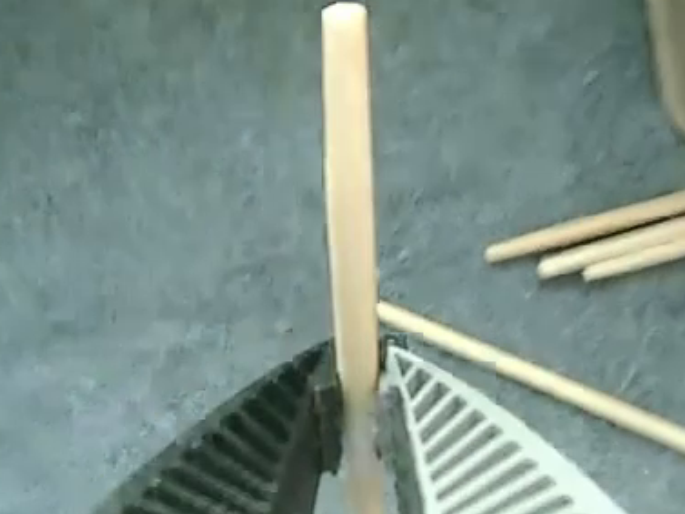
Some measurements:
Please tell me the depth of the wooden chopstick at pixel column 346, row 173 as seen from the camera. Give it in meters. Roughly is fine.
About 0.12 meters from the camera.
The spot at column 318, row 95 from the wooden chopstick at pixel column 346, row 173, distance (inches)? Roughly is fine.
It's about 6 inches.
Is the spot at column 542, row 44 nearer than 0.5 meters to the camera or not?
Yes
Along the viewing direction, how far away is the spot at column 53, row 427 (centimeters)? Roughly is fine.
Roughly 29 centimeters from the viewpoint.
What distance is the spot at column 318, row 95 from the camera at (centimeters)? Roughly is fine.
Looks like 28 centimeters.
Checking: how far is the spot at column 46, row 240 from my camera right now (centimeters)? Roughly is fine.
Looks like 29 centimeters.
